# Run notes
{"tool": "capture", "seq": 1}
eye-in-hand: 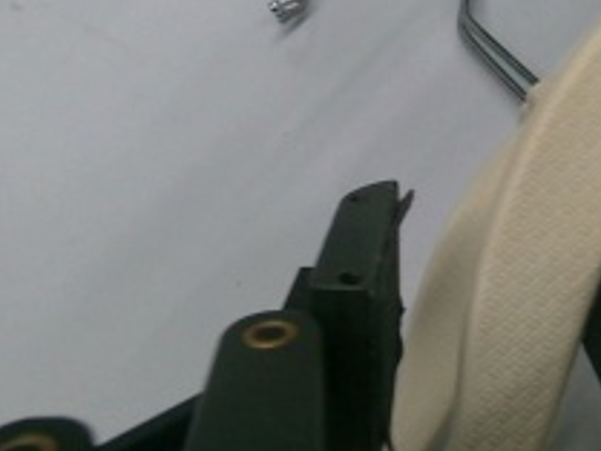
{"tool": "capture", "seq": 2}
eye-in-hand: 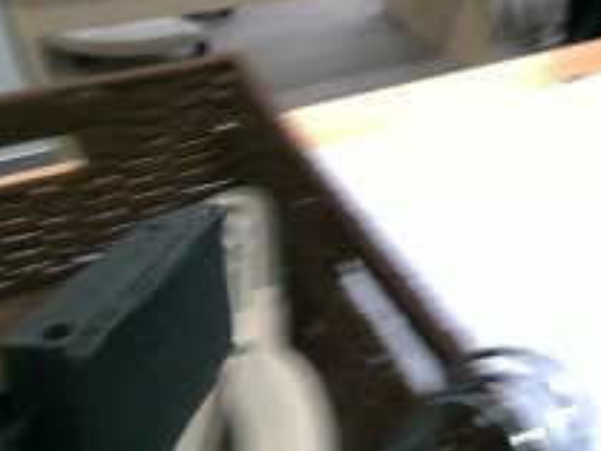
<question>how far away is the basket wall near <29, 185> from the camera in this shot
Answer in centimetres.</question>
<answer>Approximately 35.6 centimeters.</answer>
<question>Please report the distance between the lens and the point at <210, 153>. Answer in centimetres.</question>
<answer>Approximately 38.3 centimeters.</answer>
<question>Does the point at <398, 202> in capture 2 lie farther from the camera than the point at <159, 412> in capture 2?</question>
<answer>Yes.</answer>
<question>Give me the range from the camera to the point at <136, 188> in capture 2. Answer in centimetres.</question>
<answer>Approximately 38.0 centimeters.</answer>
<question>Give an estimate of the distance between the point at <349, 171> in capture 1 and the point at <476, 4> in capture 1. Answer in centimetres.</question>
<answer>Approximately 5.5 centimeters.</answer>
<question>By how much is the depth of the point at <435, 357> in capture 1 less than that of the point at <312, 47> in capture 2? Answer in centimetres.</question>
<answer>192.2 centimeters.</answer>
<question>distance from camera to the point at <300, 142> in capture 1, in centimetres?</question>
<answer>Approximately 15.4 centimeters.</answer>
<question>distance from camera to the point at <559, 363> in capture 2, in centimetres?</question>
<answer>Approximately 31.8 centimeters.</answer>
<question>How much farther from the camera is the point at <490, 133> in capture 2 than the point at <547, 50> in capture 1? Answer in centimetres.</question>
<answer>35.4 centimeters.</answer>
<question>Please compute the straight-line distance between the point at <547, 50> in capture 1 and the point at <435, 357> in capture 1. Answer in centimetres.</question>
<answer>Approximately 8.2 centimeters.</answer>
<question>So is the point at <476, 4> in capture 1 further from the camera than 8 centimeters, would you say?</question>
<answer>Yes.</answer>
